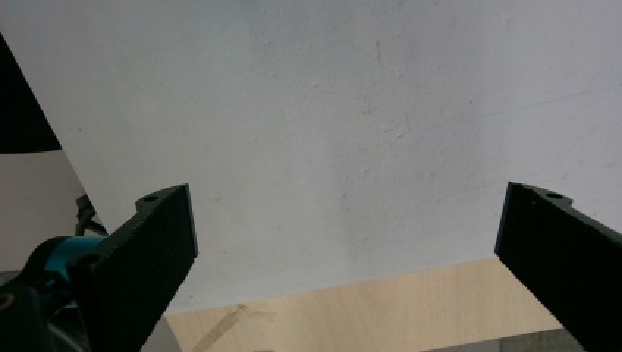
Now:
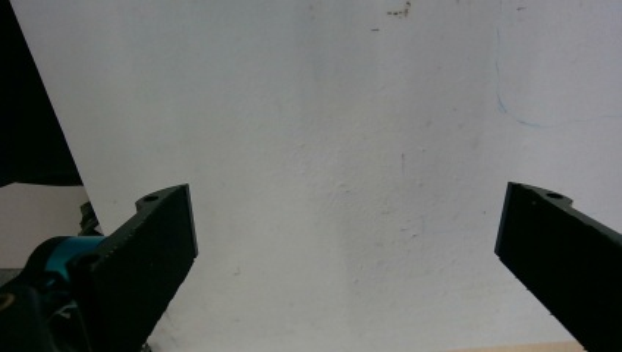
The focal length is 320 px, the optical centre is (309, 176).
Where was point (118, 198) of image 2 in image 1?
[83, 126]
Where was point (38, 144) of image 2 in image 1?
out of view
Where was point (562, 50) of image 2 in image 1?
out of view
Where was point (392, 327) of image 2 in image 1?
[388, 244]
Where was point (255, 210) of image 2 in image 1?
[229, 123]
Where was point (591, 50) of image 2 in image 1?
out of view
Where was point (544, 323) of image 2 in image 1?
hidden
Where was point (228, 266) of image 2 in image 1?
[207, 190]
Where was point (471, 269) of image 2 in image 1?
[464, 168]
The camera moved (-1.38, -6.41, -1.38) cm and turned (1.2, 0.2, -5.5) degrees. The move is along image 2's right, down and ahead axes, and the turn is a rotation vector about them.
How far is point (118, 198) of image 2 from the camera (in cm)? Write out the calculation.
Same point in image 1: (83, 126)
Lens distortion: small
Without the rotation = (83, 126) rotated by (-1.2, -0.2, 5.5) degrees = (88, 111)
Parallax in y = 111 - 198 = -87 px
Pixels from centre = 111 - 176 = -65 px
Depth = (focal length * move down - pixels from centre * move ahead) / parallax = (320 * (-6.41) - (-65) * (-1.38)) / (-87) = (-2051.2 - 89.7) / (-87) = -2140.9 / (-87) = 24.6 cm
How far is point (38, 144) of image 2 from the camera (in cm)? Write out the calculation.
Same point in image 1: out of view, so can't triangulate
Depth by eye ≈ 24.3 cm
